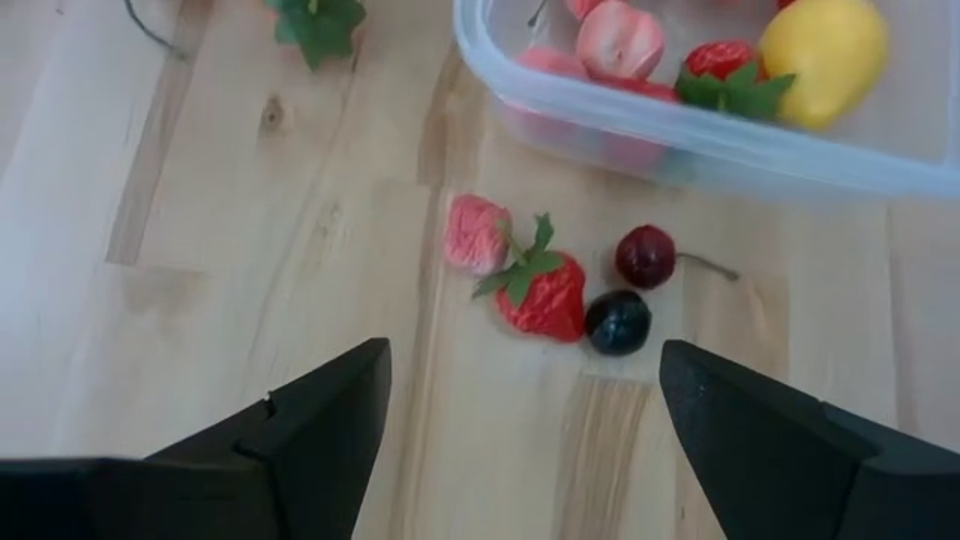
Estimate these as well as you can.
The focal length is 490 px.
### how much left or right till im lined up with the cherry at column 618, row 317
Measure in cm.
3.6 centimeters to the right

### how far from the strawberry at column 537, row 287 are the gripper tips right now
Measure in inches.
about 2.2 inches

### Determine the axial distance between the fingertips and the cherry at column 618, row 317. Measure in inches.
about 2.2 inches

